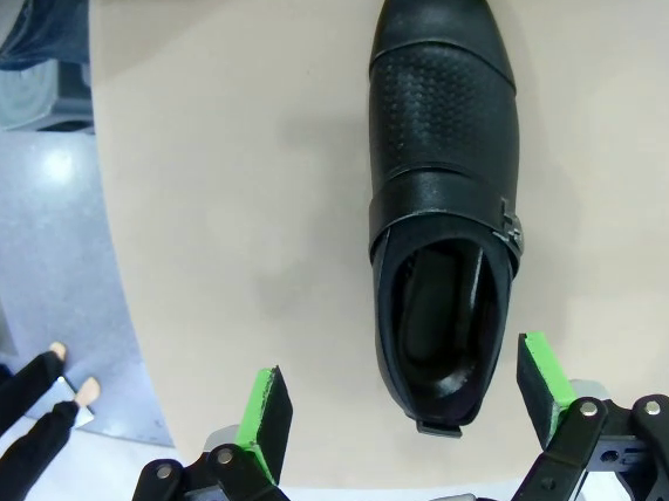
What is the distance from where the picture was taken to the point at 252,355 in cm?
32.3

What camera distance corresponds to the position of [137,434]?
162.4 centimetres

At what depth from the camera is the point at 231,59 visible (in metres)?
0.259

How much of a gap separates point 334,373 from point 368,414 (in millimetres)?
48

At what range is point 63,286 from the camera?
1.437 meters

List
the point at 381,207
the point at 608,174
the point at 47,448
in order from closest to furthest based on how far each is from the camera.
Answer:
the point at 381,207 → the point at 608,174 → the point at 47,448

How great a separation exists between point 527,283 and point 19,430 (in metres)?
2.618

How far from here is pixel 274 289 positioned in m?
0.304

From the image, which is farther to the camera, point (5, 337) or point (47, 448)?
point (5, 337)

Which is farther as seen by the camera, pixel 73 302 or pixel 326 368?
pixel 73 302

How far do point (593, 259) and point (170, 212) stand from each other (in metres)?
0.312

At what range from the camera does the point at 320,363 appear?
0.318 meters

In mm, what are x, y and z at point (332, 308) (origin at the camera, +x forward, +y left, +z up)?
(303, 2, -42)

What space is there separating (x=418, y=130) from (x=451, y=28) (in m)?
0.067

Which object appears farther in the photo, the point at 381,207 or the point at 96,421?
the point at 96,421

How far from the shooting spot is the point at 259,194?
11.20 inches

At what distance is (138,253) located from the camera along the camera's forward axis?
1.013ft

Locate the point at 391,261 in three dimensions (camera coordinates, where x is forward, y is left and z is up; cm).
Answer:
(19.3, -2.6, -0.5)

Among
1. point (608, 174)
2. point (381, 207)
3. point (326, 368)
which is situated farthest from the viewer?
point (326, 368)

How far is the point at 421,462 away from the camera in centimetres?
34.0

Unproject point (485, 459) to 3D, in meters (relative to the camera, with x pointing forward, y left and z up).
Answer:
(0.334, -0.135, -0.188)

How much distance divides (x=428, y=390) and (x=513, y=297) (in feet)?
0.363

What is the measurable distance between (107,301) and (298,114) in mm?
1442
